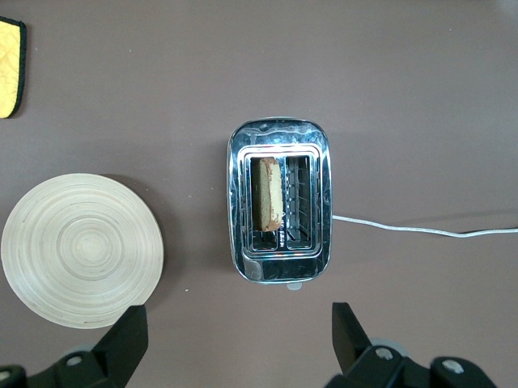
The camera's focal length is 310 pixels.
the slice seen at (268, 194) lateral displacement (mm): 23 right
tool tip to the slice seen at (268, 194) along axis (mm): 271
